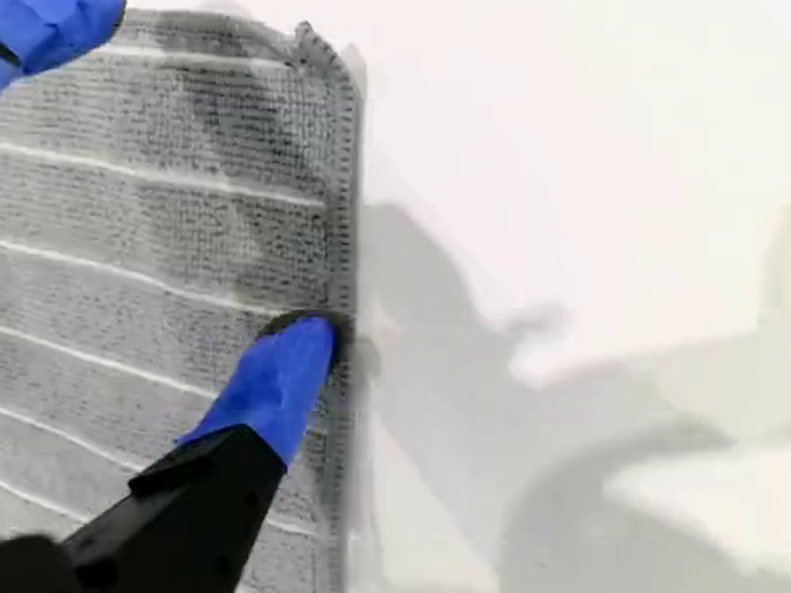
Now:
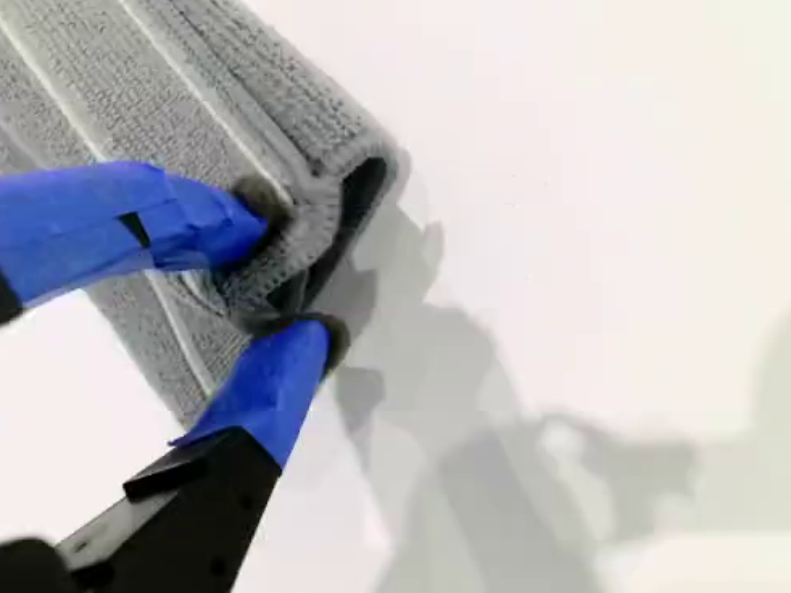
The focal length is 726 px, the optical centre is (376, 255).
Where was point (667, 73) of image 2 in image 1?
out of view
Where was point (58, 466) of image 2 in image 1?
out of view
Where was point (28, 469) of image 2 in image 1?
out of view
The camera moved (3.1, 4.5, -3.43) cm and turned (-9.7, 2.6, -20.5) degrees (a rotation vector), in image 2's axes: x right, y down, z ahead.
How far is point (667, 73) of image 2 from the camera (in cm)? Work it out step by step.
Match in image 1: out of view, so can't triangulate
Estimated depth ≈ 12.6 cm
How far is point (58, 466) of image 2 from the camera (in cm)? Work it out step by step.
Match in image 1: out of view, so can't triangulate
Estimated depth ≈ 23.2 cm
